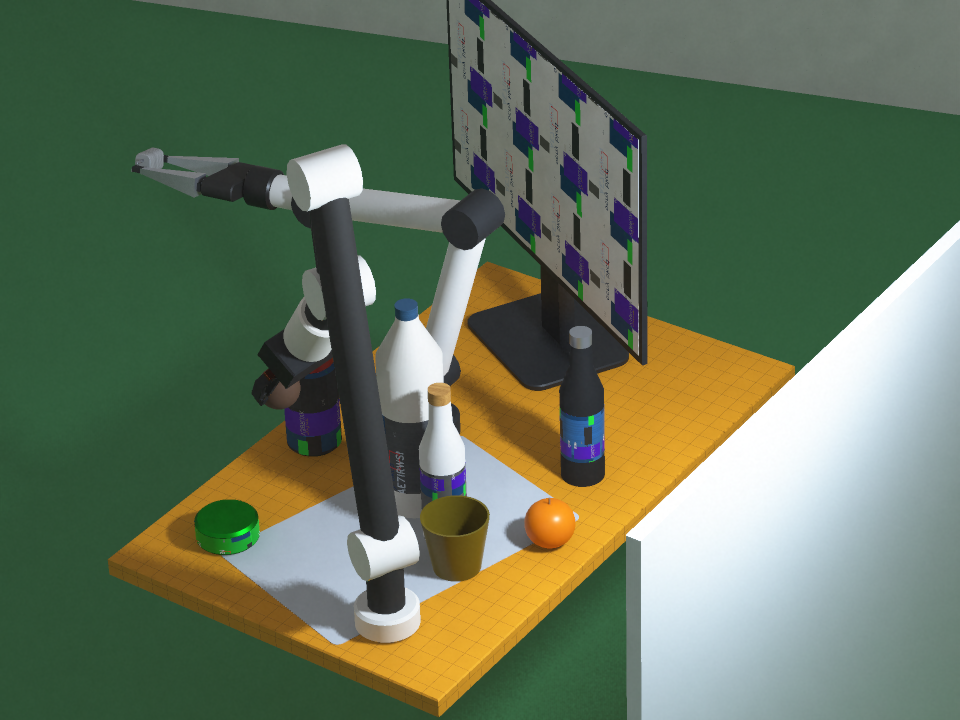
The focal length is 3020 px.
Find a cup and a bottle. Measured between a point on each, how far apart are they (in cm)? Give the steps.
Cup: pixel (455, 536), depth: about 386.7 cm
Bottle: pixel (406, 399), depth: about 393.4 cm
Difference across the image: about 18.6 cm
Depth difference = 393.4 - 386.7 = 6.7 cm
Total distance = sqrt(difference across the image^2 + depth difference^2) = sqrt(18.6^2 + 6.7^2) = 19.8 cm
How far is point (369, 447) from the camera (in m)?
3.70
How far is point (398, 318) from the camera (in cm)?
390.4
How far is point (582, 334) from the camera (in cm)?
398.2
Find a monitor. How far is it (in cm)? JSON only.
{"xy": [550, 195], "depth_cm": 422.1}
